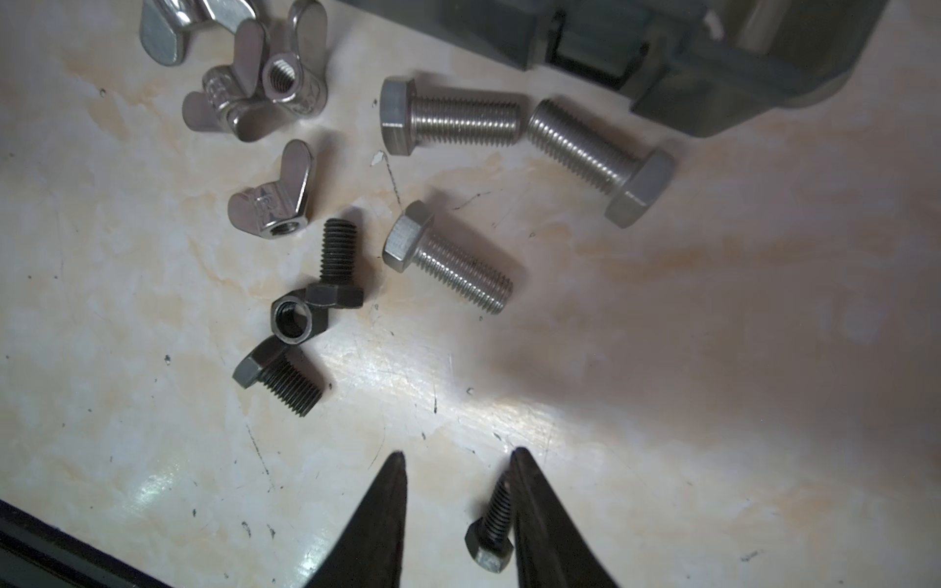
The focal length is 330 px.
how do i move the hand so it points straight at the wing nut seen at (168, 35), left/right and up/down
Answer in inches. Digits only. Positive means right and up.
-5.0, +4.5
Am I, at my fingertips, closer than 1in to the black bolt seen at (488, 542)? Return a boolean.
False
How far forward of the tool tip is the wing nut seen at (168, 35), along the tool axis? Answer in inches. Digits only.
4.3
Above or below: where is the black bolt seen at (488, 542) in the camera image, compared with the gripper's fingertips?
Below
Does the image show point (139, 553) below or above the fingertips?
Below
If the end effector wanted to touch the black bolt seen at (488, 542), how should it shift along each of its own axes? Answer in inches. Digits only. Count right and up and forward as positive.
+0.4, -2.4, +0.6
